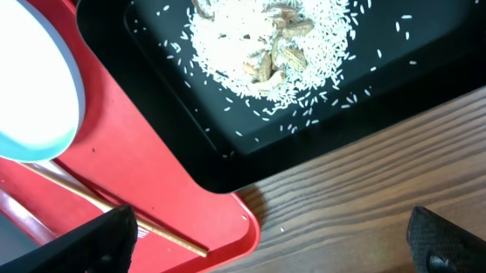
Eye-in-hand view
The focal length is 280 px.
- L/R of the black tray at (465, 59) w.r.t. gripper: right
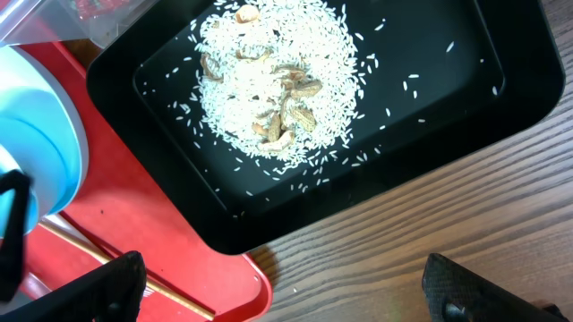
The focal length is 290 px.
- L/R of the chopstick w.r.t. gripper: left
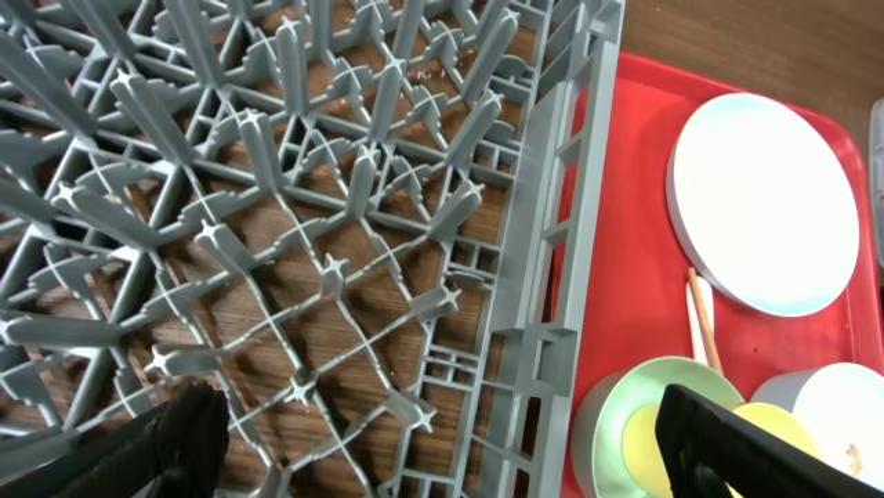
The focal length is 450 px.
- L/R of the chopstick w.r.t. gripper: right
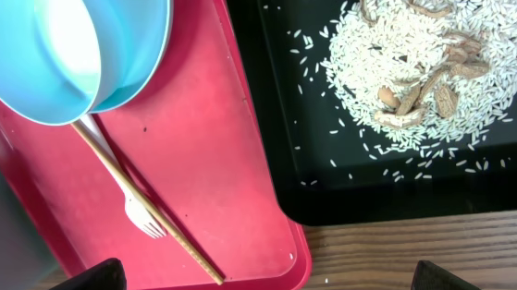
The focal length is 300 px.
- L/R of the red tray at (181, 134) w.r.t. gripper: left
